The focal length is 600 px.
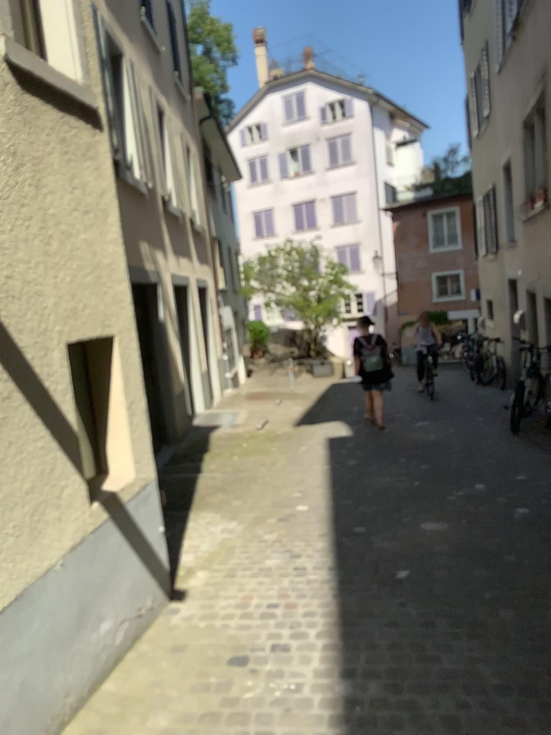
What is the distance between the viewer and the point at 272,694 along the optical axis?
2395mm

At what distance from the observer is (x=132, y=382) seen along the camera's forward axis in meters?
3.25

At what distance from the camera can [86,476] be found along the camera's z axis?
2.68 meters

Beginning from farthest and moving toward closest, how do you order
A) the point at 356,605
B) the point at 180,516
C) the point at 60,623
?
the point at 180,516
the point at 356,605
the point at 60,623

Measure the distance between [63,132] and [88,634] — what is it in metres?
2.21

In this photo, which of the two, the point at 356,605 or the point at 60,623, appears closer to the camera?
the point at 60,623

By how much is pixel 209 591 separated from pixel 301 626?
725 millimetres

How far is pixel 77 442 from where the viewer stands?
2615 millimetres

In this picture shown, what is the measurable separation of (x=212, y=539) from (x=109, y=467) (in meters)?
1.53

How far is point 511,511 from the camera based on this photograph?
4.37m

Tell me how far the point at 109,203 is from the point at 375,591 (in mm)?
2477

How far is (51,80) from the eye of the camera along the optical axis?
260 cm

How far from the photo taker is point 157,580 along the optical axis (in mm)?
3307

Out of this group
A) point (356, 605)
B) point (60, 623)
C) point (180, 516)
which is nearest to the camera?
point (60, 623)

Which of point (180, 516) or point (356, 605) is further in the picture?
point (180, 516)

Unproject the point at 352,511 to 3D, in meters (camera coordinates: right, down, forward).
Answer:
(0.59, 1.13, 4.66)

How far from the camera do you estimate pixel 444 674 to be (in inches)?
95.7

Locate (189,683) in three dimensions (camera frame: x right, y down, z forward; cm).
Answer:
(-37, 133, 252)

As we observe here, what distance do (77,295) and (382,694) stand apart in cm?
210

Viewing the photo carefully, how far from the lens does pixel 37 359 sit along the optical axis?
2348mm

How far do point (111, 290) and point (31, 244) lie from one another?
0.70m

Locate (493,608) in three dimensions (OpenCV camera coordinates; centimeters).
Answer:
(106, 119, 294)
